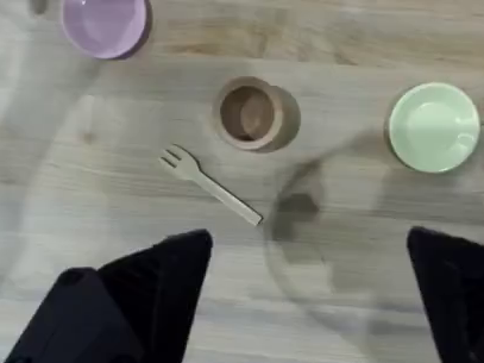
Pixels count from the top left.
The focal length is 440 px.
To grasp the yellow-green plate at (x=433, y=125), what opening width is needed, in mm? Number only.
81
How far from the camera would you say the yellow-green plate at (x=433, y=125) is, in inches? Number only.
15.5
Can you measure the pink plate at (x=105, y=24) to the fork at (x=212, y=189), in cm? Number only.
18.0
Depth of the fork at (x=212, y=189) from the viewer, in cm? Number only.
41.2
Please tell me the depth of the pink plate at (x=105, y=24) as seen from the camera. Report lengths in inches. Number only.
15.7
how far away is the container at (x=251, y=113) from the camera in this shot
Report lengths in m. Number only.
0.394
